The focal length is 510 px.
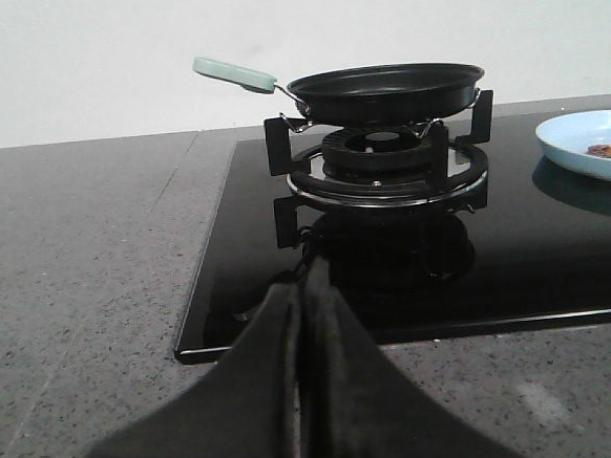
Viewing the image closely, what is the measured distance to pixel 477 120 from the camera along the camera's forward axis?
0.487 metres

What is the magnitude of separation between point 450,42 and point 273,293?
26.27 inches

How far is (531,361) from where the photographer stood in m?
0.235

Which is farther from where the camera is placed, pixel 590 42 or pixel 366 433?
pixel 590 42

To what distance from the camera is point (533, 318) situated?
256 millimetres

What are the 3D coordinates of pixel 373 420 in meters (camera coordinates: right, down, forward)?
(0.009, 0.024, 0.067)

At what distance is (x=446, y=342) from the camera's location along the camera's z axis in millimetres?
252

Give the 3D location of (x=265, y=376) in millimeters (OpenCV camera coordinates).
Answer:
(-6, 22, 78)

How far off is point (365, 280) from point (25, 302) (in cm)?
20.9

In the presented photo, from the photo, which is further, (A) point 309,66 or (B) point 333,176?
(A) point 309,66

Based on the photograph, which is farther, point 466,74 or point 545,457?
point 466,74

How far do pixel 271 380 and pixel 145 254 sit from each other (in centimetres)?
31.3

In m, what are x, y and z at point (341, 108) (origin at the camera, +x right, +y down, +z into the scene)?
(0.027, -0.090, 0.381)

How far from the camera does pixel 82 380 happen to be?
25.0 cm

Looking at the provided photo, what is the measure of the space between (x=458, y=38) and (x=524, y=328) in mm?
542

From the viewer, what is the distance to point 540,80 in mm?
720

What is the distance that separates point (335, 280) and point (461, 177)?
176mm

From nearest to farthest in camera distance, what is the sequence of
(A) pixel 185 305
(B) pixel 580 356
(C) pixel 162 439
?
(C) pixel 162 439 → (B) pixel 580 356 → (A) pixel 185 305

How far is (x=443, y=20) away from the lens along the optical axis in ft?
2.226

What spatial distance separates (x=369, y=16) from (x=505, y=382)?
566 mm

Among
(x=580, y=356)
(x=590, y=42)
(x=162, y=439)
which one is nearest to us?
(x=162, y=439)

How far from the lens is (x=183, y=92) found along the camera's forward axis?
70.1 centimetres

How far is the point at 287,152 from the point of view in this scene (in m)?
0.442
